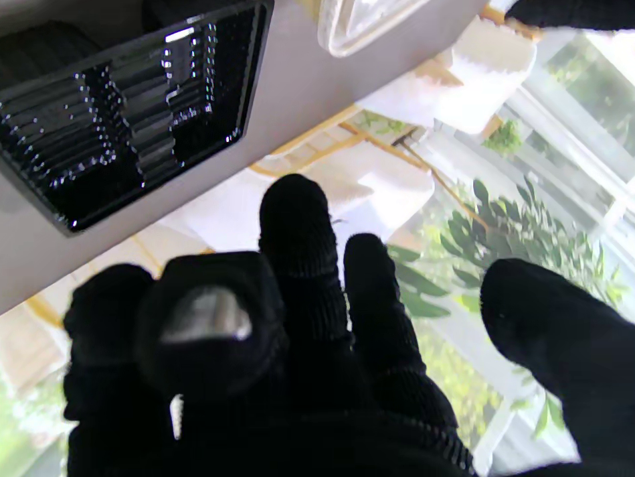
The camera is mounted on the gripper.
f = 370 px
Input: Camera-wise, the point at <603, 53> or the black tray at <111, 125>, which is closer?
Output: black tray at <111, 125>
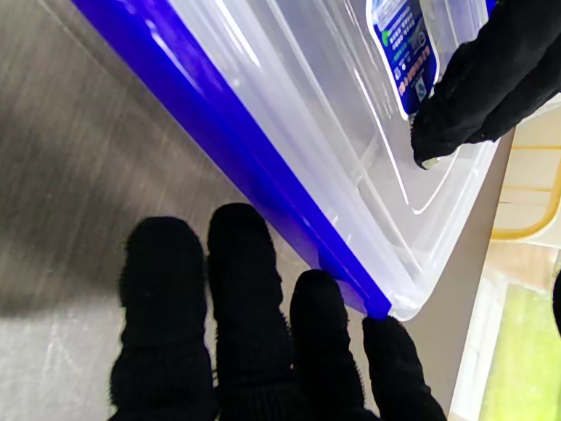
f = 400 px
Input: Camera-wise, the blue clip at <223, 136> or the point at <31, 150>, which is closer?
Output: blue clip at <223, 136>
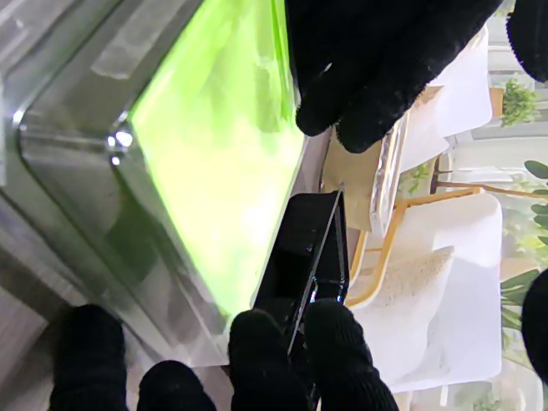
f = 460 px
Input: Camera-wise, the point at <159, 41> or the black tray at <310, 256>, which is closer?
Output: point at <159, 41>
